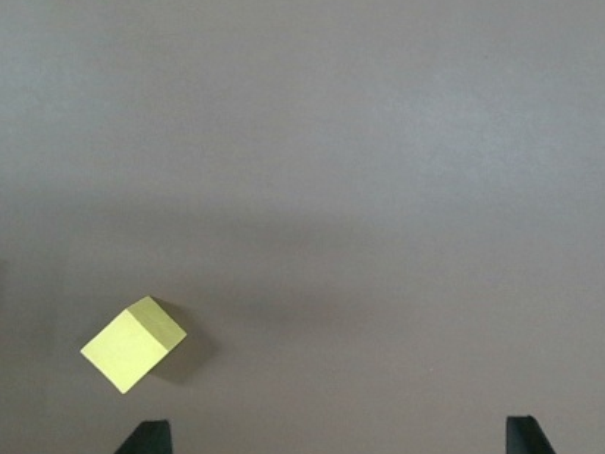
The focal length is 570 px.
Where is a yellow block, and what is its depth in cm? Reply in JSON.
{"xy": [137, 340], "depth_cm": 54.6}
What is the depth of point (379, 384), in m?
0.611
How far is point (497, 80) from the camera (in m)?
0.583
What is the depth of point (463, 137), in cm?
58.8
